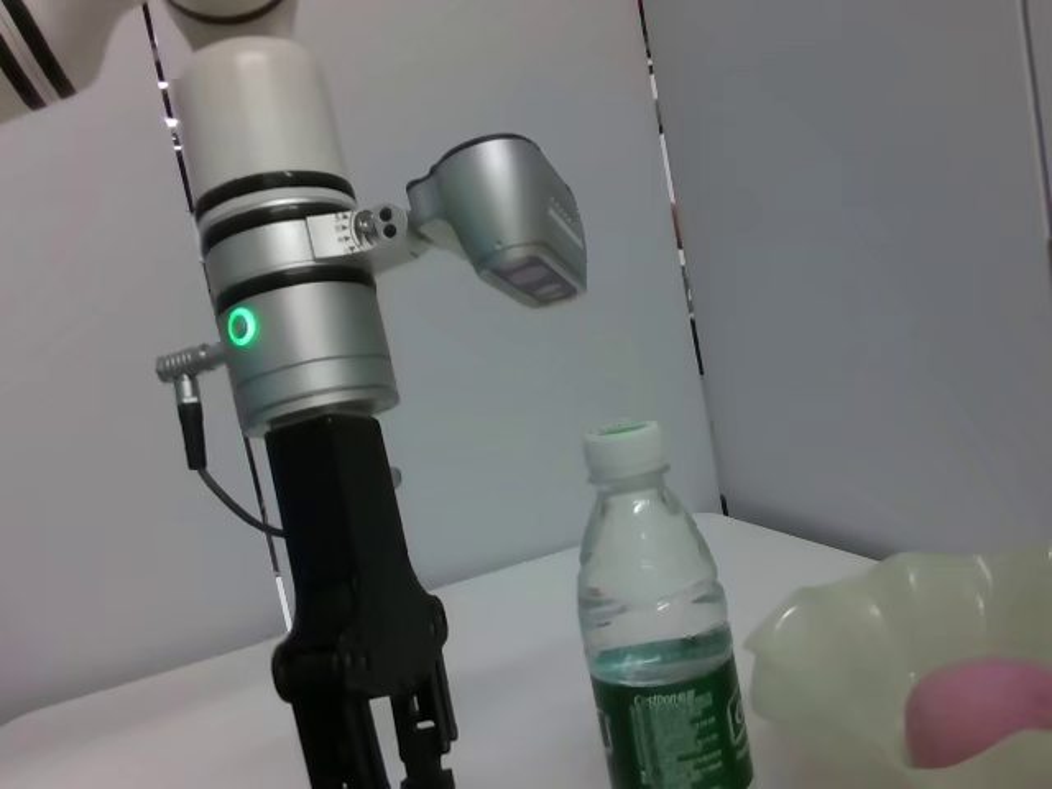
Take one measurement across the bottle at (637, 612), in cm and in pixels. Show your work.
True span ≈ 5.9 cm
Edges: (580, 622), (726, 598)
Apparent span = sqrt((726 - 580)^2 + (622 - 598)^2) = 148 px
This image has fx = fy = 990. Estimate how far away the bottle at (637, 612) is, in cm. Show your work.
Depth = focal length * true span / apparent span = 990 * 5.9 / 148 = 39.5 cm
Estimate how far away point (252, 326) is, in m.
0.370
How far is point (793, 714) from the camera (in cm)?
40.8
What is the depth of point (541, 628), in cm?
70.1
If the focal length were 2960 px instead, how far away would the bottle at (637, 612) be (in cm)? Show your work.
Depth = focal length * true span / apparent span = 2960 * 5.9 / 148 = 118.0 cm
